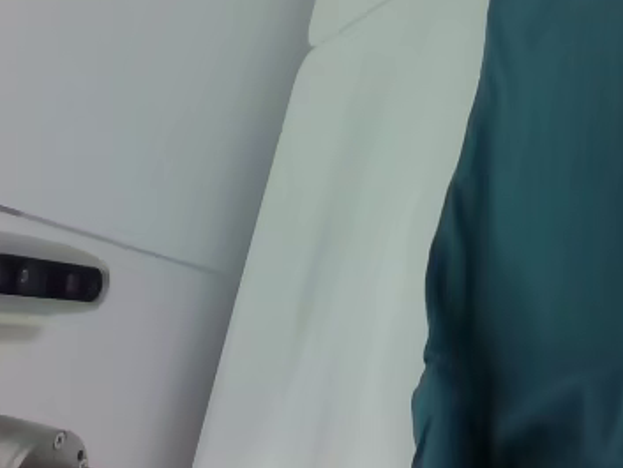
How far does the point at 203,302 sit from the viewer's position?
982mm

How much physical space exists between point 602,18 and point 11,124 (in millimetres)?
578

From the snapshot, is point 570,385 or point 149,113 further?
point 149,113

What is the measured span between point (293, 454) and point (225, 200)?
0.33 metres

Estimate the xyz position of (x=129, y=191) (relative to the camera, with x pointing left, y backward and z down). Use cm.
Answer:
(16.2, -95.9, -3.8)

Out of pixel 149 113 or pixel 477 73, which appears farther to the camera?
pixel 149 113

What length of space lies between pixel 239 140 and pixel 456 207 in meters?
0.47

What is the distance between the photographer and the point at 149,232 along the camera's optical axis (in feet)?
3.17

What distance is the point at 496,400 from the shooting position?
0.47 metres

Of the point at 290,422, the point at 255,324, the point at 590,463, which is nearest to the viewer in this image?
the point at 590,463

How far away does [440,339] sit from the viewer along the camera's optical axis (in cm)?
52.1

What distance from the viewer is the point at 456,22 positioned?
668mm

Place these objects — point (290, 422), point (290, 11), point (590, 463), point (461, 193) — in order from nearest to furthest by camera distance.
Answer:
point (590, 463) < point (461, 193) < point (290, 422) < point (290, 11)

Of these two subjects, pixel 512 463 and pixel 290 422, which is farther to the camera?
pixel 290 422

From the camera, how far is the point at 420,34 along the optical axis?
0.71 m

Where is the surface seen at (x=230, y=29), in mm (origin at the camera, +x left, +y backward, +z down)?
(76, -988, -191)

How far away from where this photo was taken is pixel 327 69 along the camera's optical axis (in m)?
0.88

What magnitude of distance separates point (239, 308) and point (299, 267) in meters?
0.13

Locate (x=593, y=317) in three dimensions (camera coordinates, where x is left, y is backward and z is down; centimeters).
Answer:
(-11.5, -43.7, 3.4)

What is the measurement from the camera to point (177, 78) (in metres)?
0.97

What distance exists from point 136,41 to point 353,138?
0.28 metres

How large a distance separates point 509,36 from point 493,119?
4.9cm

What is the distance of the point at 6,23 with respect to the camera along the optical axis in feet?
3.02
